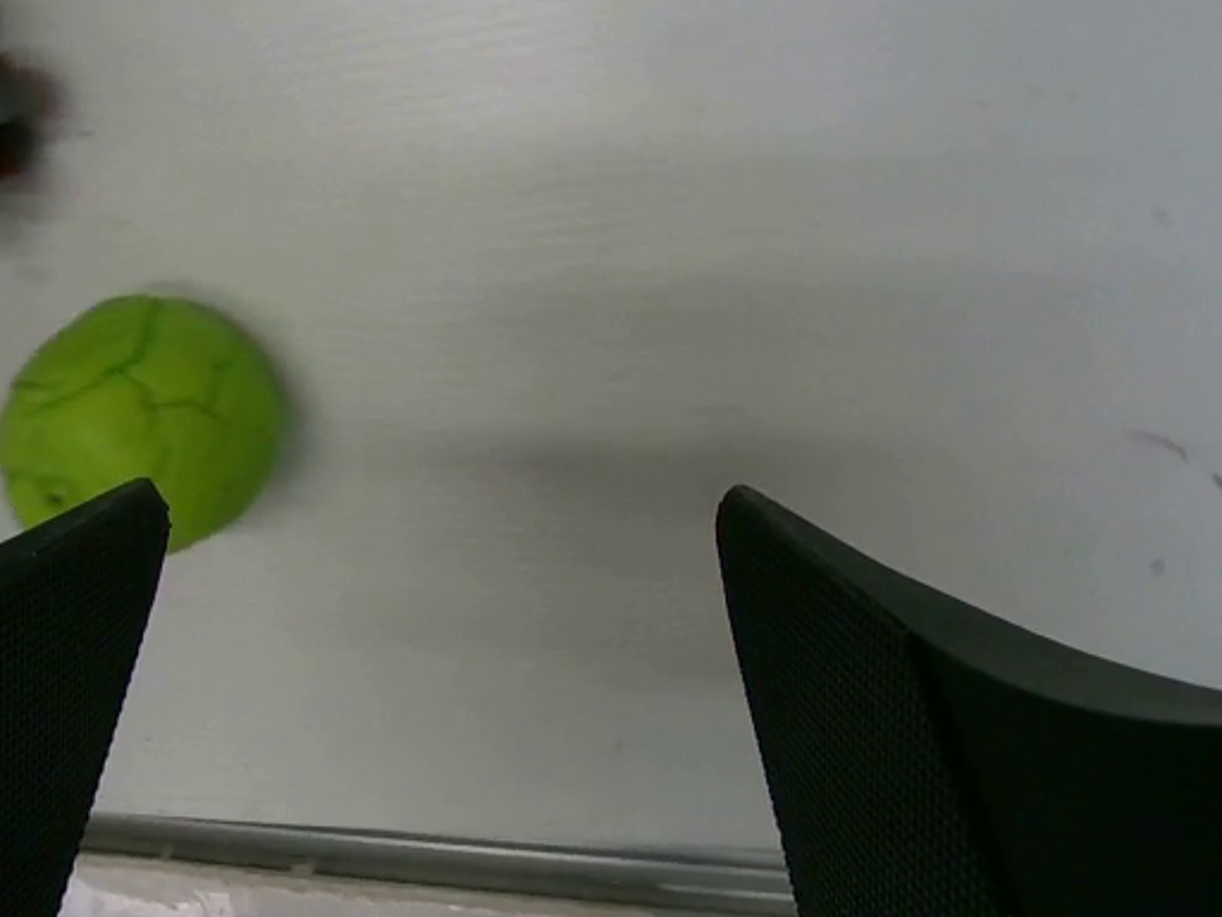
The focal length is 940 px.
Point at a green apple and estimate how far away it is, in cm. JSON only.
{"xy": [151, 388], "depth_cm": 23.0}
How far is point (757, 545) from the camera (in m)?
0.13
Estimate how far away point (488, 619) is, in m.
0.29
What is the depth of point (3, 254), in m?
0.28
